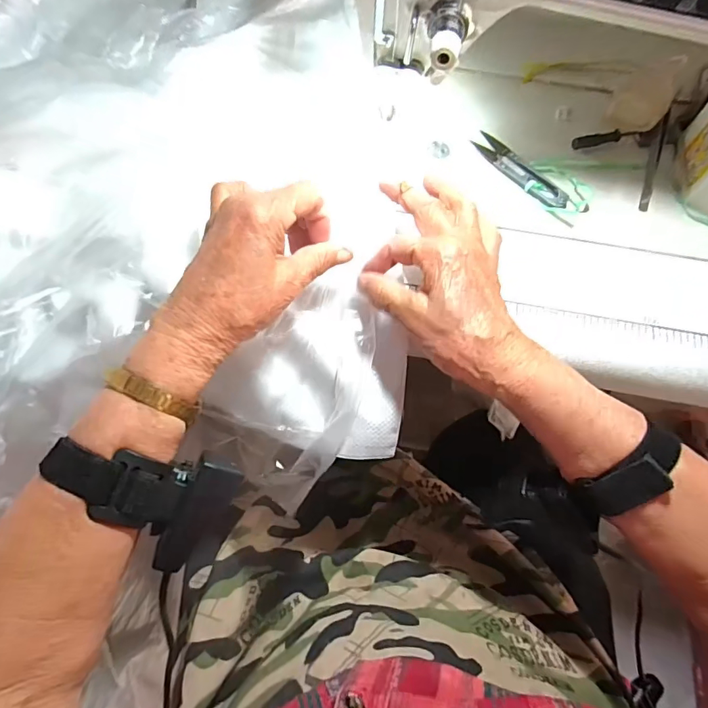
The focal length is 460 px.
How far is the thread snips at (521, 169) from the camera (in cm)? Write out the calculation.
Edges: (473, 141), (558, 208)
Physical size ≈ 9.1 cm
Size in pixels = √((558 - 473)² + (208 - 141)²) = 108 px
Depth = focal length × physical size / size in pixels = 460 × 9.1 / 108 = 38.8 cm
